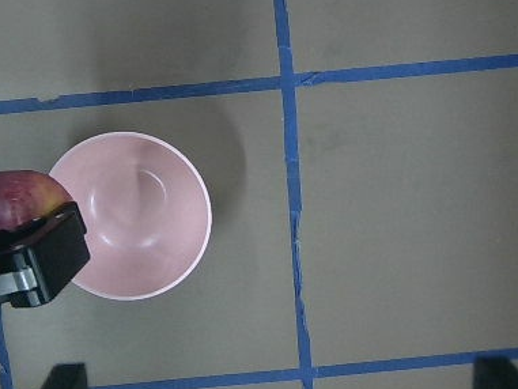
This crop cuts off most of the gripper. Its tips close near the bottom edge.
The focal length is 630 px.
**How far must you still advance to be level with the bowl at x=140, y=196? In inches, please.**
12.9 inches

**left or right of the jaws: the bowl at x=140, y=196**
Left

